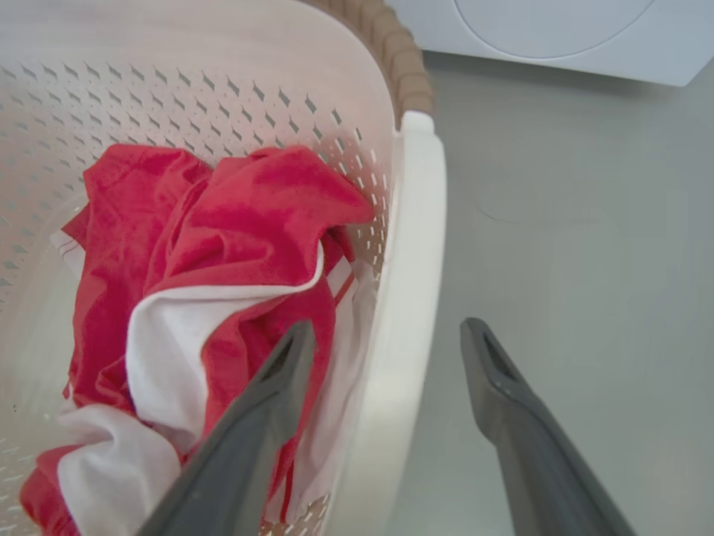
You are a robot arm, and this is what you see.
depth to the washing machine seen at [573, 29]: 157 millimeters
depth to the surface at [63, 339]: 243 millimeters
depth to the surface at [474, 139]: 243 millimeters
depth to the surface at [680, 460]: 185 millimeters
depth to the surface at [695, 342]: 199 millimeters
